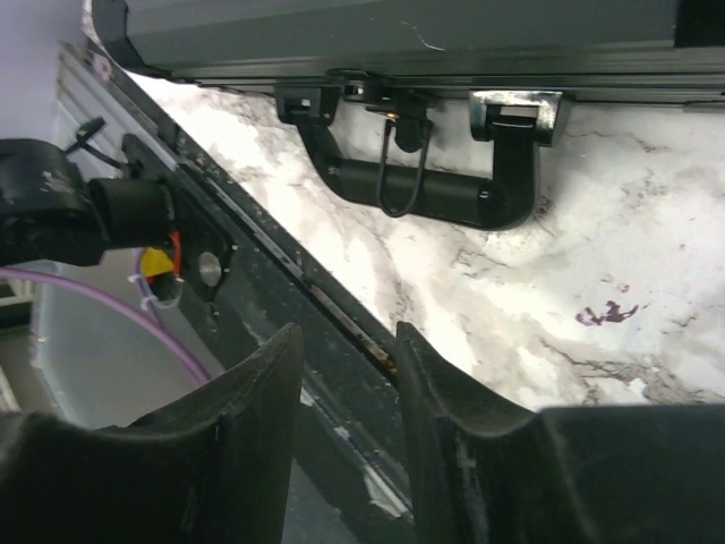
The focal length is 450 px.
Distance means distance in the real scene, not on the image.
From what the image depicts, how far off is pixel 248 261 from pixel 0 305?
8.088ft

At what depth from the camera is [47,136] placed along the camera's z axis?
0.574m

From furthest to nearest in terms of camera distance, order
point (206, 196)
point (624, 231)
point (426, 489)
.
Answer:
point (206, 196), point (624, 231), point (426, 489)

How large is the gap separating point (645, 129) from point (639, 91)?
0.040 m

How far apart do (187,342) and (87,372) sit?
30.3 cm

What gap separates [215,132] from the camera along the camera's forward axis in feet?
1.189

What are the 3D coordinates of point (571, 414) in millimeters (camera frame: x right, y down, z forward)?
(16, 11, 33)

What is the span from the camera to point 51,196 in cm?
30.8

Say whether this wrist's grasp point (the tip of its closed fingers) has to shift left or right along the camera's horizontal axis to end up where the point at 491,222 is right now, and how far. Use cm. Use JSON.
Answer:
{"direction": "right", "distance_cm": 6.5}

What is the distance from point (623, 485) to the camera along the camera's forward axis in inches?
1.18

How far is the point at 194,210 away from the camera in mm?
386

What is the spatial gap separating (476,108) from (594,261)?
0.087m

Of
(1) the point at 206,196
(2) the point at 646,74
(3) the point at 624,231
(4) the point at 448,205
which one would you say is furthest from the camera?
(1) the point at 206,196

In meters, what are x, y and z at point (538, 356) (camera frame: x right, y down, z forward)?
(0.087, 0.041, 0.222)

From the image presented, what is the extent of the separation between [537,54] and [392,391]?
21.3cm

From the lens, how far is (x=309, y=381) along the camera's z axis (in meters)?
0.335

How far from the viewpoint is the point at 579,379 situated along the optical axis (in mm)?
211

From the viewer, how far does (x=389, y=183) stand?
0.235 m

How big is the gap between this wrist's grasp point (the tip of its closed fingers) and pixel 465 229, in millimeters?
114

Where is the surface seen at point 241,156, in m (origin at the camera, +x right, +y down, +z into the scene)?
(-0.097, -0.092, 0.346)

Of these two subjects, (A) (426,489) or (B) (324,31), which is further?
(B) (324,31)

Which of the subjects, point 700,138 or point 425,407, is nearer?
point 425,407

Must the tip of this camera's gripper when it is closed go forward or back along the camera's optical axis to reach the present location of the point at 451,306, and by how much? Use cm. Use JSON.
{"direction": "forward", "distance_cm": 10.0}

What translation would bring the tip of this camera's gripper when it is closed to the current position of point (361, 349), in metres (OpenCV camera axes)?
(0.003, 0.031, 0.151)

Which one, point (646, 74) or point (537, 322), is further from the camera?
point (537, 322)

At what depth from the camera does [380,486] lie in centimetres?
30.0

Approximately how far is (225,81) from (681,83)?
22.5cm
